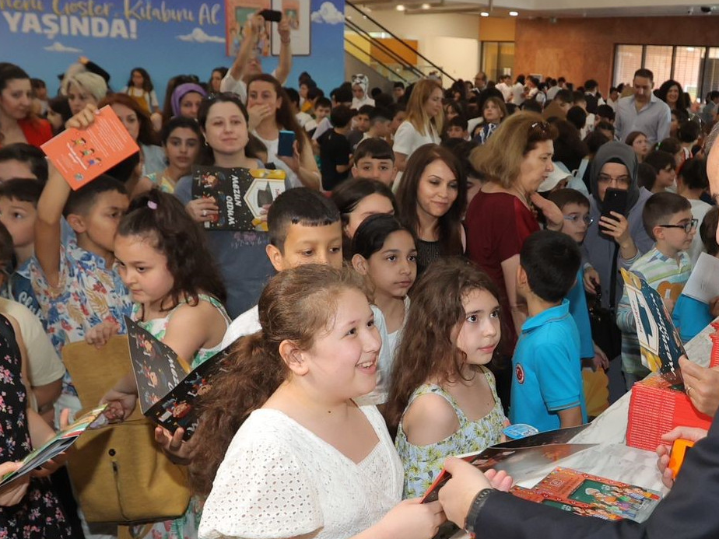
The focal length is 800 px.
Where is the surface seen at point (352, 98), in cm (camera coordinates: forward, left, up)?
(965, 5, 201)

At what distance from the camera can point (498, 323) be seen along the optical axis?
2413 mm

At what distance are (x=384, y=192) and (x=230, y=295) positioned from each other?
82 cm

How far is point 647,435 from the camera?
6.85 ft

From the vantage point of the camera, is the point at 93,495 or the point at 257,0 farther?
the point at 257,0

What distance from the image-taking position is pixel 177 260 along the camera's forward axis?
9.01 ft

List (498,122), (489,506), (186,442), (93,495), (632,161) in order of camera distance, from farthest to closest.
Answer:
(498,122) → (632,161) → (93,495) → (186,442) → (489,506)

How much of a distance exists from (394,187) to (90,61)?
4.39 metres

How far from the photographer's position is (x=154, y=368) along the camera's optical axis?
223 centimetres

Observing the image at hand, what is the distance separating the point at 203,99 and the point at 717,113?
7.70m

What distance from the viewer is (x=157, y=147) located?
5.56m

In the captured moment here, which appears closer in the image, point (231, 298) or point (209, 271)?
point (209, 271)

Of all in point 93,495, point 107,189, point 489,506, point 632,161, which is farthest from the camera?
point 632,161

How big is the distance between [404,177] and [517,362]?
4.88ft

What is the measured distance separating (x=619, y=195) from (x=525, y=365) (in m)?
2.41

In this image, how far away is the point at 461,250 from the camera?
3968 mm

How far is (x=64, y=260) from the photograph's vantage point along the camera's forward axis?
134 inches

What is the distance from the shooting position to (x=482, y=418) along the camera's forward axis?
2.39 metres

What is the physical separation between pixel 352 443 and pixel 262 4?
8.64 metres

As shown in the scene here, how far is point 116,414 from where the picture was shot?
2.67m

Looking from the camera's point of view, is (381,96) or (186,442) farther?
(381,96)

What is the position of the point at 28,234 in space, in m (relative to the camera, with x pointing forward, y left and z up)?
(3.59, 1.35, 0.14)

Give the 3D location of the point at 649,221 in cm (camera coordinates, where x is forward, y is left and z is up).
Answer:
(379, -142, 24)
